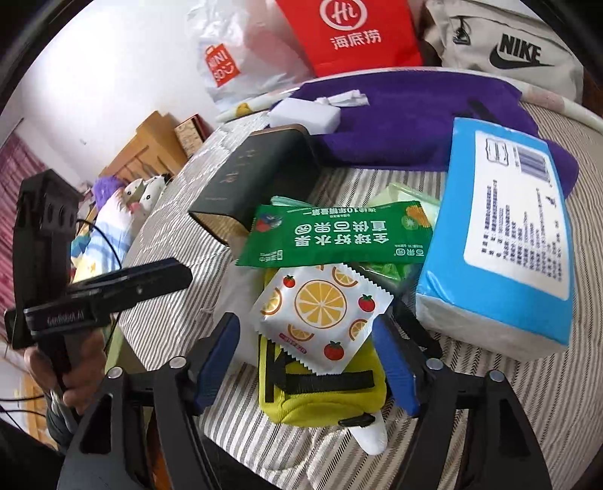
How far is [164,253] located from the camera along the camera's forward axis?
300 millimetres

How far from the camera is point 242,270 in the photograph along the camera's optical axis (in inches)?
6.13

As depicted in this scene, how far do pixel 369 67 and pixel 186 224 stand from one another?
0.44 metres

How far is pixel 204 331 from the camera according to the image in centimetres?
19.8

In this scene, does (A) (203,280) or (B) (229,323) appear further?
(A) (203,280)

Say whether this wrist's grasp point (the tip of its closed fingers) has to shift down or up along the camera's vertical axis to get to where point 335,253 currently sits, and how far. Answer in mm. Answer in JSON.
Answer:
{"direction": "up", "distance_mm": 38}

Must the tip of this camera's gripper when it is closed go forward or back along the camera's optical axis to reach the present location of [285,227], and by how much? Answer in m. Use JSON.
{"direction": "forward", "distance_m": 0.021}

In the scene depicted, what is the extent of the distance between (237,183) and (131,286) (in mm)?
115

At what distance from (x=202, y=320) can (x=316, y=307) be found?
0.14 meters

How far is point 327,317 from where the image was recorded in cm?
12.6

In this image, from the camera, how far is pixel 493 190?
0.09m

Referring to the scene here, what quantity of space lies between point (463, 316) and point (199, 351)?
0.11m

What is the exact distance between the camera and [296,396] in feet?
0.35

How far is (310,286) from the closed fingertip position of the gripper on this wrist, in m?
0.02

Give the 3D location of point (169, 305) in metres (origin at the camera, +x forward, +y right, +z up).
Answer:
(0.238, -0.162, -0.058)

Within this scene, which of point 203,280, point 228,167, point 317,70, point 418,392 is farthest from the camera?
point 317,70

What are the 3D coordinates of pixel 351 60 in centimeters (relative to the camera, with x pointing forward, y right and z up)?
(32.8, 8.7, 38.3)

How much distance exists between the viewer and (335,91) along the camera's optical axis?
317mm

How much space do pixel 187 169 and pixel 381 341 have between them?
504 mm

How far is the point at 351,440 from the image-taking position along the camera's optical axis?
11.1 centimetres

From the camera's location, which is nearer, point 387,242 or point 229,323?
point 229,323

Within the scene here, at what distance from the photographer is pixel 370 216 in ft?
0.47

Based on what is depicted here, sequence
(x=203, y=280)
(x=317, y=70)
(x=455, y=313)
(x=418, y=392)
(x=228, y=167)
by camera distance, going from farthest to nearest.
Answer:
(x=317, y=70), (x=203, y=280), (x=228, y=167), (x=455, y=313), (x=418, y=392)

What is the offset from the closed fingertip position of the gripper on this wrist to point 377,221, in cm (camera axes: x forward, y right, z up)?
(1.1, 4.4, 5.8)

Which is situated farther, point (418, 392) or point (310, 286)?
point (310, 286)

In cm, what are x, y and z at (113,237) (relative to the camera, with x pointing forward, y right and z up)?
(83.3, -93.1, 9.2)
